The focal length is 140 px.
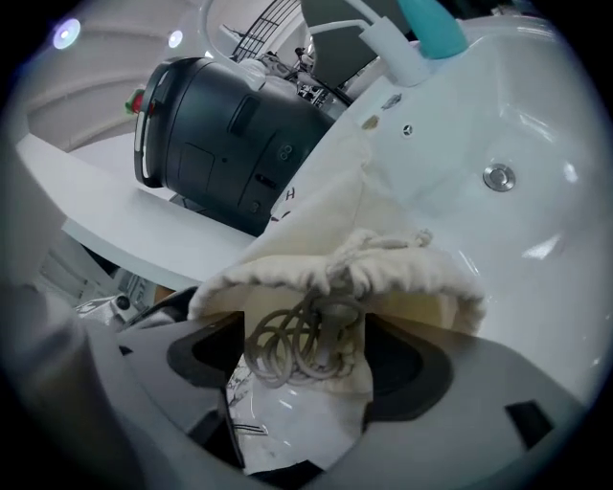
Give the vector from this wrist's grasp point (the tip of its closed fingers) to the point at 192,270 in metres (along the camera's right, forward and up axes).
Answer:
(-0.332, 0.257, -0.028)

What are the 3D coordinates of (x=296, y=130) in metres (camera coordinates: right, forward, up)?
(-0.027, 0.370, 0.340)

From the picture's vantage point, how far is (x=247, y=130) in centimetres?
34.6

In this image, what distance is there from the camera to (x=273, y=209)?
412 millimetres

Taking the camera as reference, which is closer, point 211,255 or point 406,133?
point 406,133

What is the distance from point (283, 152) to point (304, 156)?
65mm

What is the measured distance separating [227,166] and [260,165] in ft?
0.367

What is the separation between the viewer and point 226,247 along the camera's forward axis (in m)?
0.478

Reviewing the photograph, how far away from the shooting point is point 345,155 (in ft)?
0.781

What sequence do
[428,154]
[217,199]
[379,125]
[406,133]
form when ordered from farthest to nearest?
[217,199] → [379,125] → [406,133] → [428,154]

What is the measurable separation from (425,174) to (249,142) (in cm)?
45.2

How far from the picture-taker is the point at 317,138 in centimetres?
39.4

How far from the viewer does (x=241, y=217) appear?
572 mm

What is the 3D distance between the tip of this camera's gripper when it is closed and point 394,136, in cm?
27.4

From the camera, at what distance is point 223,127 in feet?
1.070

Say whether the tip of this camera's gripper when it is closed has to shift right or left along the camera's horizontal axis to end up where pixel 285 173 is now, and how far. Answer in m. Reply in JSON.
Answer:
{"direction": "left", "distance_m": 0.058}

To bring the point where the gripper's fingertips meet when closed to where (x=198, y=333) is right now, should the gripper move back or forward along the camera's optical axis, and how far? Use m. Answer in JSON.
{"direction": "back", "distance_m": 0.053}

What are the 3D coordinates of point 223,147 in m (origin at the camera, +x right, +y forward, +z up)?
(-0.255, 0.367, 0.299)

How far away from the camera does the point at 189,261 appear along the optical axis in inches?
14.57

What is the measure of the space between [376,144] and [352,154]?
1.79 inches

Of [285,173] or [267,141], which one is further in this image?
[285,173]

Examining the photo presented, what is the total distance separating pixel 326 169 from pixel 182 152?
0.486 meters

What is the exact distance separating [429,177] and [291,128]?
399 millimetres

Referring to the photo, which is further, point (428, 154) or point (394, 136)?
point (394, 136)

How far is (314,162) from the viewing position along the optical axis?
29.7 cm

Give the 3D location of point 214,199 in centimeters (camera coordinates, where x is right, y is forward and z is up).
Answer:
(-35.8, 49.9, 17.2)

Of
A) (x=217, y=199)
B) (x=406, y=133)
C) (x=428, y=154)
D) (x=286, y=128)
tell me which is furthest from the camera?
(x=217, y=199)
